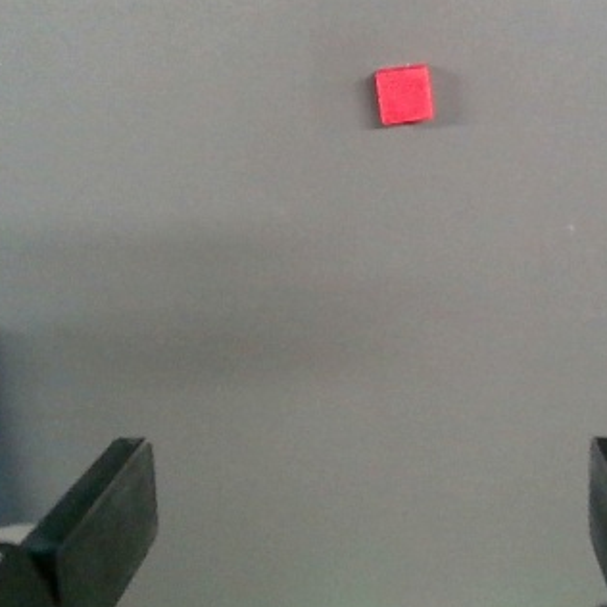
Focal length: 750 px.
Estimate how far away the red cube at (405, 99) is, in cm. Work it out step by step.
Real size ≈ 3.9 cm
Edge pixels: (401, 68), (408, 123)
Size in the image = √((408 − 401)² + (123 − 68)²) = 55 px
Depth = focal length × real size / size in the image = 750 × 3.9 / 55 = 53.2 cm
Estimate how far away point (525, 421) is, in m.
0.612
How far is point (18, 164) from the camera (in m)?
0.555
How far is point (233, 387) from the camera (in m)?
0.601
